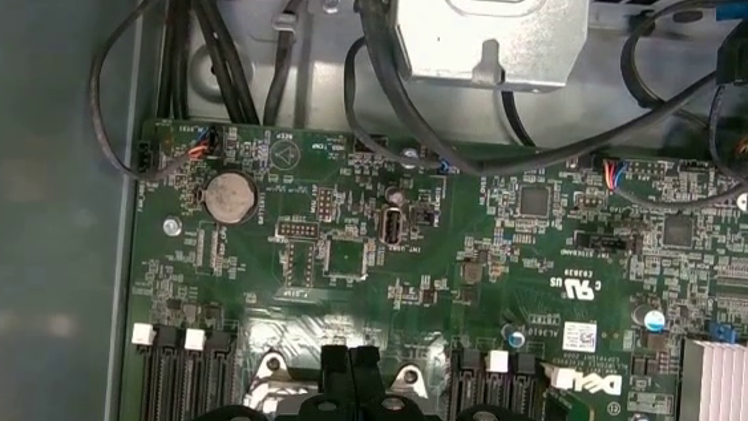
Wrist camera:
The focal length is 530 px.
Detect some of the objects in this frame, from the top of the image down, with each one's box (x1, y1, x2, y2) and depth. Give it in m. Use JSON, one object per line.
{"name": "silver metal bracket", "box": [272, 13, 298, 33], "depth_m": 0.228}
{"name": "black cable", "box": [344, 37, 441, 170], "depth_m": 0.209}
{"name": "black cable", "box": [501, 92, 535, 147], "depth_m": 0.217}
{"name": "blue and silver capacitor", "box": [632, 304, 667, 333], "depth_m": 0.201}
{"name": "blue and silver capacitor", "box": [501, 324, 526, 349], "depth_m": 0.205}

